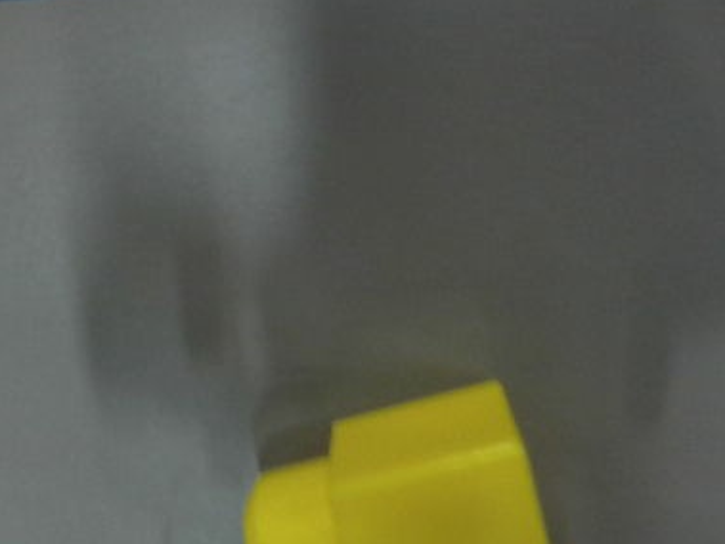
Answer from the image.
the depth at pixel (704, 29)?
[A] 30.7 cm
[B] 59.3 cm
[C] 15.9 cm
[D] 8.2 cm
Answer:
C
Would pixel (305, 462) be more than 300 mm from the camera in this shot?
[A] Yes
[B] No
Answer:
B
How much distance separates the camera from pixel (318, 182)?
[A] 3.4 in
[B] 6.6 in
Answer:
B
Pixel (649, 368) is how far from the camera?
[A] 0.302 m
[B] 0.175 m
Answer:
B
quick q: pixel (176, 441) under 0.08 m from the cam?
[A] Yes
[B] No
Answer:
B
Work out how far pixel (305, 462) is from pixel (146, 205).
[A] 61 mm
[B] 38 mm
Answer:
A
